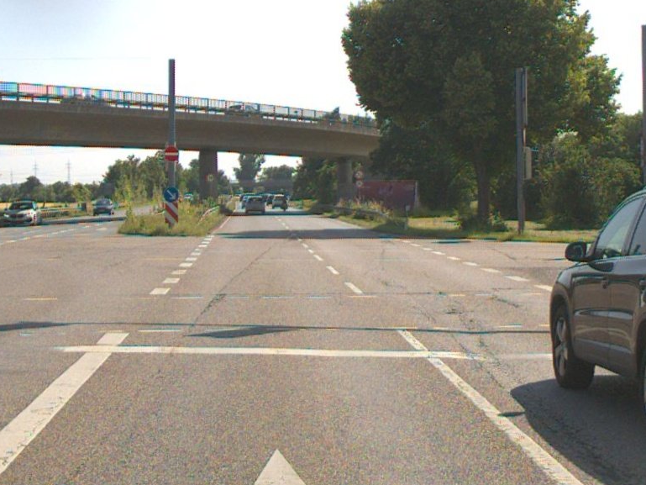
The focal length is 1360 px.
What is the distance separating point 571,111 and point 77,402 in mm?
51447

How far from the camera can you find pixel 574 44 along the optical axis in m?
60.7

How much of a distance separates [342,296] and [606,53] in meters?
46.5

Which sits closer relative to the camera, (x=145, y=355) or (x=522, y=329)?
(x=145, y=355)

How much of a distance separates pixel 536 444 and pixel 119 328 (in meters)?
7.65

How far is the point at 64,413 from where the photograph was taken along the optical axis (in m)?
9.45

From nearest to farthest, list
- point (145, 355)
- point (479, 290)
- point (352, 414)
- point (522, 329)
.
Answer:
point (352, 414)
point (145, 355)
point (522, 329)
point (479, 290)

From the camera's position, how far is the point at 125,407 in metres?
9.78

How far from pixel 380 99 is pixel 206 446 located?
178ft

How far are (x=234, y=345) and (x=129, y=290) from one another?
8.41 m

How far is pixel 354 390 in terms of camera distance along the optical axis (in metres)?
10.9

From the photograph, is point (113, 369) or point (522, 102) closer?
point (113, 369)

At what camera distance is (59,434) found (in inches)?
340

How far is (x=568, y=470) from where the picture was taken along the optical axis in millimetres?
7783

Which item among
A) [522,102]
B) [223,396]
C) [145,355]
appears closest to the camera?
[223,396]

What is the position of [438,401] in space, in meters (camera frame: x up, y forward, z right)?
(-1.14, 10.28, 0.87)

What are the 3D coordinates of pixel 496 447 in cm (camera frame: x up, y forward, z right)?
(-122, 855, 109)

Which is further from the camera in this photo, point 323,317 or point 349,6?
point 349,6

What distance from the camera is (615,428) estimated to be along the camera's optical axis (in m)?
9.28

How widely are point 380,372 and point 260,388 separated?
1524mm

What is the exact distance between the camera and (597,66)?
203ft

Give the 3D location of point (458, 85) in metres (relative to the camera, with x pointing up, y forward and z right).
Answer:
(6.49, 58.99, 5.89)

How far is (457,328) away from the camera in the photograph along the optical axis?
16.3 m
